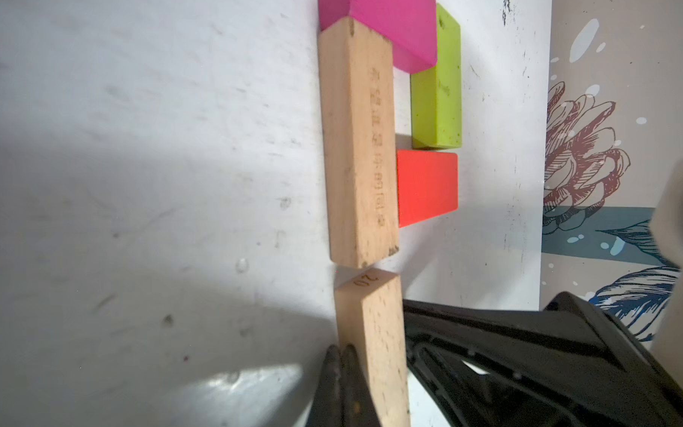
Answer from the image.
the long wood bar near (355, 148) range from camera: 3.2 inches
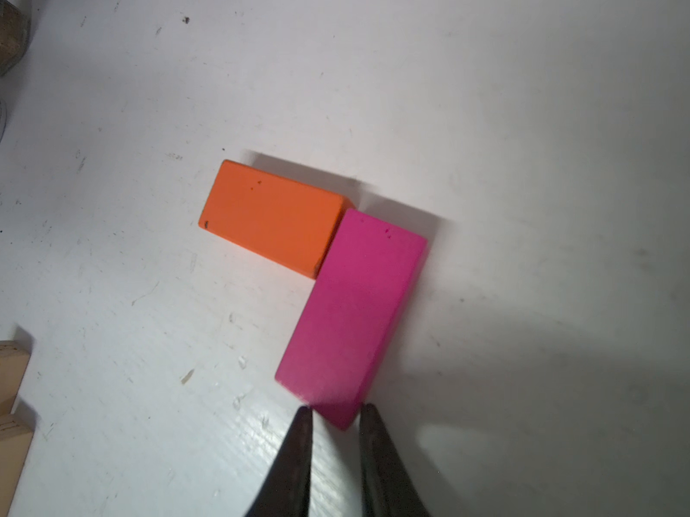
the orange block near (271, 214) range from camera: 4.2 inches
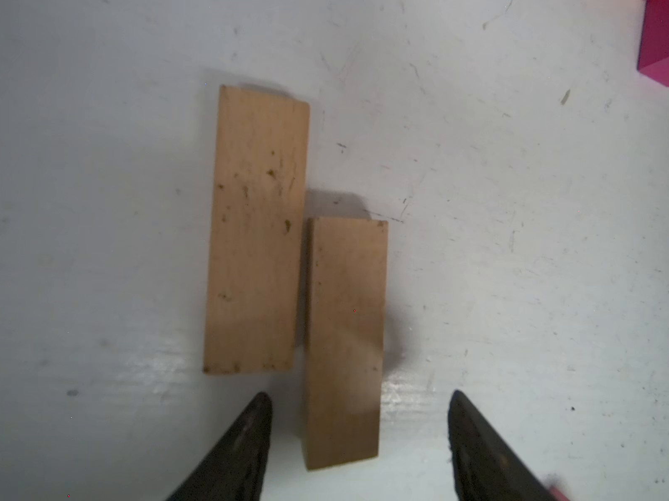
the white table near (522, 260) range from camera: 4.7 inches
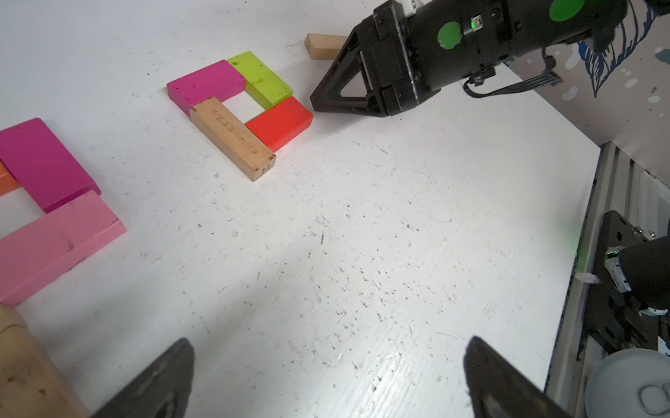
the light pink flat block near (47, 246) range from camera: 5.8 inches
